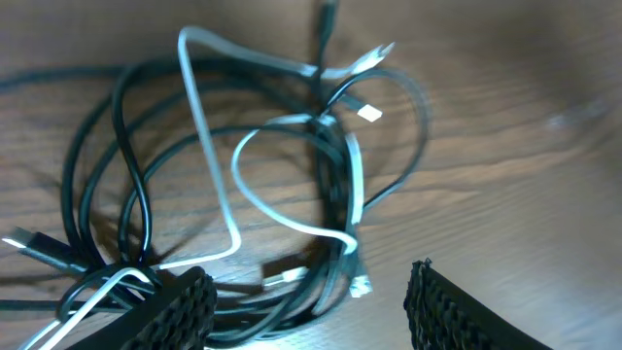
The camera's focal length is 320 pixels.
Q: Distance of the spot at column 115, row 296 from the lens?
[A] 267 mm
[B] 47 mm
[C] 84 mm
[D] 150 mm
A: [D]
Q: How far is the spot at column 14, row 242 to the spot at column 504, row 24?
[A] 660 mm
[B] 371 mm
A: [B]
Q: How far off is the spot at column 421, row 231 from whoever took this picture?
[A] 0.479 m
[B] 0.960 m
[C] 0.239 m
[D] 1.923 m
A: [C]
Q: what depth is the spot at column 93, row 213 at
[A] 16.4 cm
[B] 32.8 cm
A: [A]
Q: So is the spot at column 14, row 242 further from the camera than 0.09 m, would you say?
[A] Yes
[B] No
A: [A]
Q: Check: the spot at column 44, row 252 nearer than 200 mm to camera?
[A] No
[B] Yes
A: [B]
